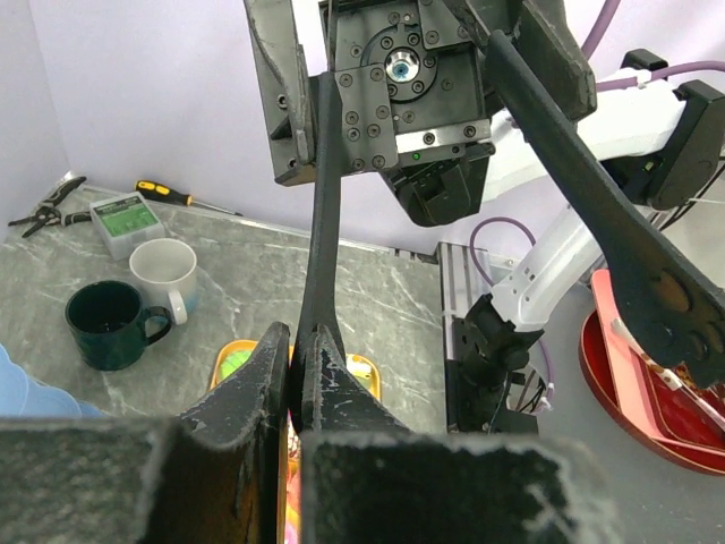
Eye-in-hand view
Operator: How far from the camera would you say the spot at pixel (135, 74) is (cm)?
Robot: approximately 74.5 centimeters
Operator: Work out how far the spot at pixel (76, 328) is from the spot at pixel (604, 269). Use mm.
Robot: approximately 848 millimeters
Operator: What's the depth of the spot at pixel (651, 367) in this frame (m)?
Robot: approximately 0.763 meters
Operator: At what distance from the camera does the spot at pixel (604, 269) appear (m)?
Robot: approximately 0.906 meters
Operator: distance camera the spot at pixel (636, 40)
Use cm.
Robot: approximately 68.0 centimeters
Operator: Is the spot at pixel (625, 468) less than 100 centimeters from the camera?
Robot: yes
